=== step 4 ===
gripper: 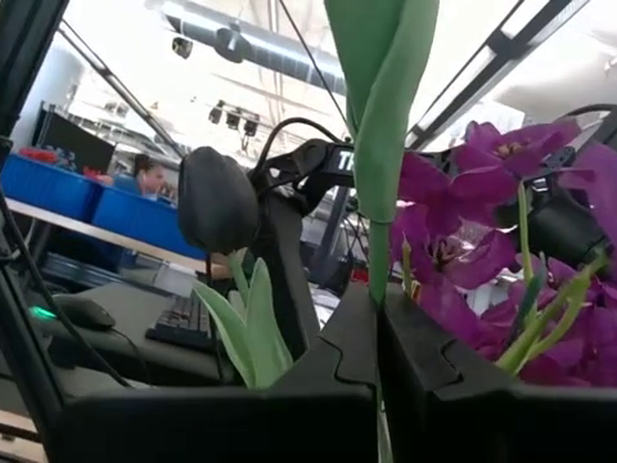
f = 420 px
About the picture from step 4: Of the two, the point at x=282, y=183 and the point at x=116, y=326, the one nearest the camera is the point at x=282, y=183.
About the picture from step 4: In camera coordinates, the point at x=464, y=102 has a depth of 2.38 metres.
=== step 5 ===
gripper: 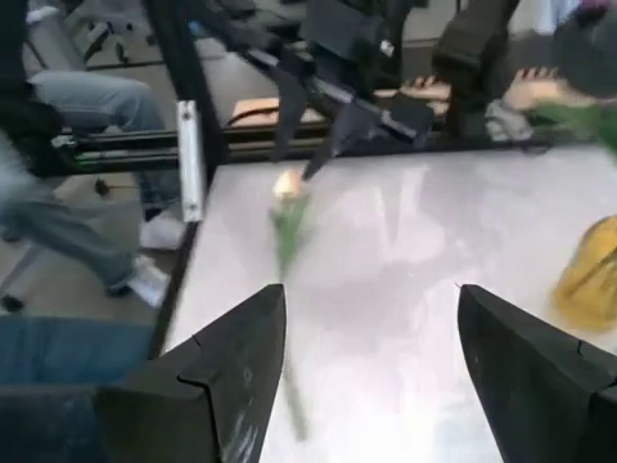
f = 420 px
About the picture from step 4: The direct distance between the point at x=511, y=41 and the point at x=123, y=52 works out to 3.41 metres.
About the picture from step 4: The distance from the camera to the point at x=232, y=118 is 4.31 metres.
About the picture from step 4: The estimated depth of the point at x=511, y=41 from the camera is 1.77 metres.
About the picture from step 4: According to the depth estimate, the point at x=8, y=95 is 0.36 metres from the camera.
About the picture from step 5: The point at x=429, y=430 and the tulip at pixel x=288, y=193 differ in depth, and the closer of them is the point at x=429, y=430.
